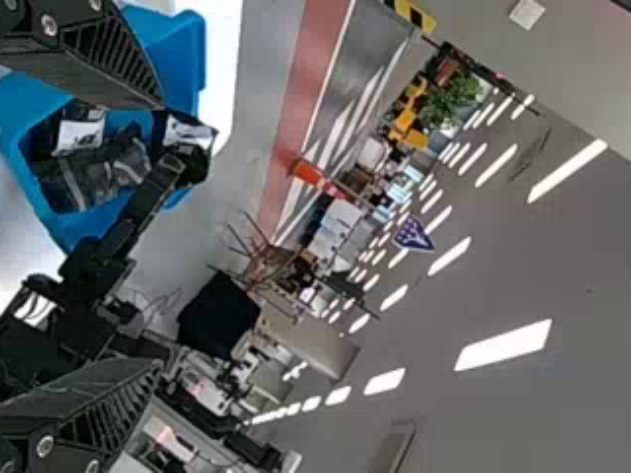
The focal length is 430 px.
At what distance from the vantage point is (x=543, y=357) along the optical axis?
2.964 meters

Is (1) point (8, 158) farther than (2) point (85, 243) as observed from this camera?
No

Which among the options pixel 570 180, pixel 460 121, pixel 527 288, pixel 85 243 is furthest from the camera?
pixel 460 121

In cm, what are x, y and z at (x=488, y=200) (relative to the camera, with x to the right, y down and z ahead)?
(261.7, -55.5, 644.4)

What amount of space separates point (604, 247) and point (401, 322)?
3.534m

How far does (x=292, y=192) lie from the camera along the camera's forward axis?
5.890 meters

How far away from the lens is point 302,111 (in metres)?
4.057

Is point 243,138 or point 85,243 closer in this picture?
point 85,243

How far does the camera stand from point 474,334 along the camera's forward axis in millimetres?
4121

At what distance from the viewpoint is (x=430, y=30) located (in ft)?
7.826

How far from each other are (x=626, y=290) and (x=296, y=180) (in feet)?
12.576

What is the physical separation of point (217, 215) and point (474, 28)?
249.0 cm

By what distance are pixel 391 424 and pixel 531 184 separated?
11.126ft

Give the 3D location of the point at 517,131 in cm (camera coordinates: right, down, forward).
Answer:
(350.9, -183.7, 734.9)

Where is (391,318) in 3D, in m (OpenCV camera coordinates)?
(1.227, 1.325, 6.905)

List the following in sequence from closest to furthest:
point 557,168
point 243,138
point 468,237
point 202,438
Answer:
point 202,438 → point 243,138 → point 557,168 → point 468,237

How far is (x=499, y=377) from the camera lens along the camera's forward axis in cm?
328.7

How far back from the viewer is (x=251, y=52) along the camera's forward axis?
2495 mm

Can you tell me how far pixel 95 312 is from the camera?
42.8 cm

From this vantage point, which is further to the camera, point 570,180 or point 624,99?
point 570,180

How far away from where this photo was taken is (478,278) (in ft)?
16.144

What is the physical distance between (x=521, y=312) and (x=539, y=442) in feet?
4.468

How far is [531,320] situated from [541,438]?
112.7cm
